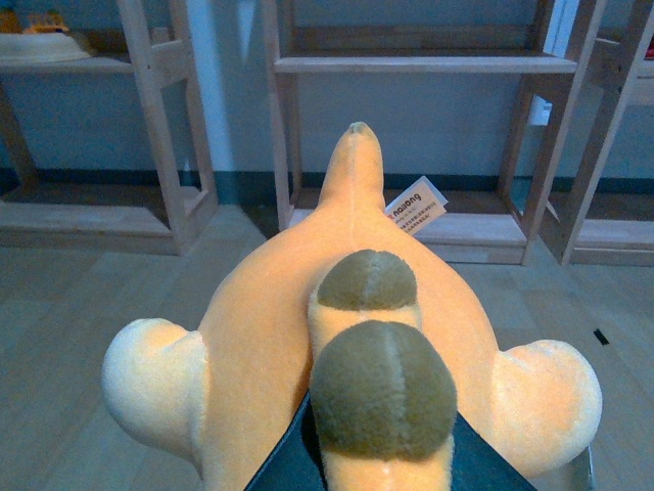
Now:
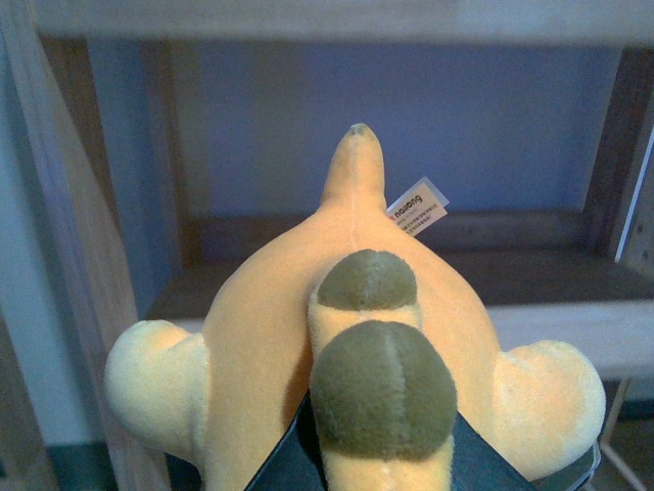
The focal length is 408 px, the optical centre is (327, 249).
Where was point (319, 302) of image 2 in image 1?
moved
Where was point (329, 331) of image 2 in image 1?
moved
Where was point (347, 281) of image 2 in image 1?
moved
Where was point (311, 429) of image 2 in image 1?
on the gripper
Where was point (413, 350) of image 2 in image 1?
on the gripper
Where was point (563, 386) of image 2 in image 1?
moved
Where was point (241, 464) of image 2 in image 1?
moved
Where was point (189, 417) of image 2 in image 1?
moved
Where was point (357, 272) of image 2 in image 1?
moved
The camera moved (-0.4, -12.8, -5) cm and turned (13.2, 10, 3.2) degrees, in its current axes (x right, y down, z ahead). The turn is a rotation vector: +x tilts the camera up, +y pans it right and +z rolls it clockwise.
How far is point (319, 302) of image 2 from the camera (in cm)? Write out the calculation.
Same point in image 1: it moved, so can't triangulate
Estimated depth ≈ 8.1 cm
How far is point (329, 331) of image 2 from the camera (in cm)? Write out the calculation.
Same point in image 1: it moved, so can't triangulate
Estimated depth ≈ 7.5 cm
